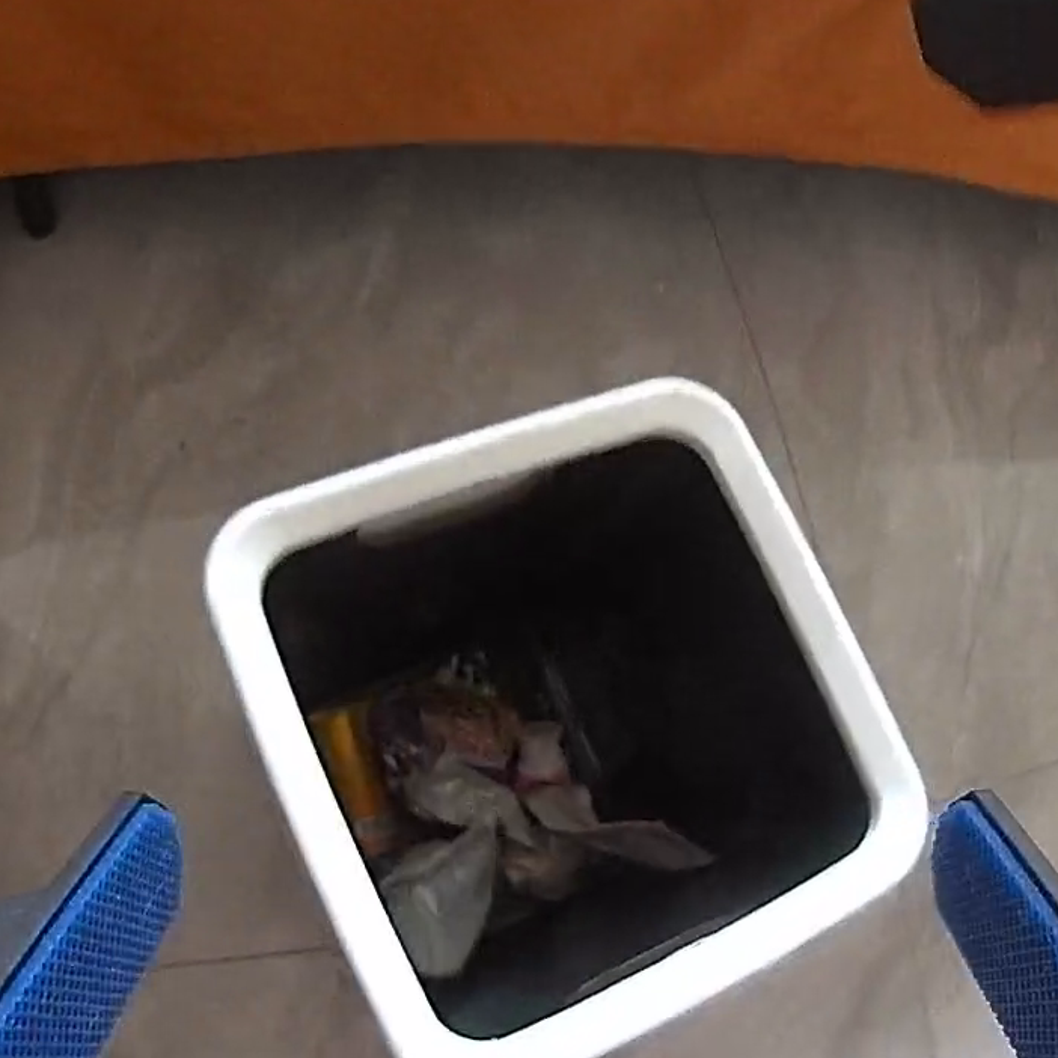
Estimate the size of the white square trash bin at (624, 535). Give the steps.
Physical span ≈ 20.9 cm
Edges: (434, 445), (699, 1005)
Span in the image = sqrt((699 - 434)^2 + (1005 - 445)^2) = 620 px
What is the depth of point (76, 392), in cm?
59.7
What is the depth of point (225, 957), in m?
0.50
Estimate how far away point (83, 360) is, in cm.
60.6
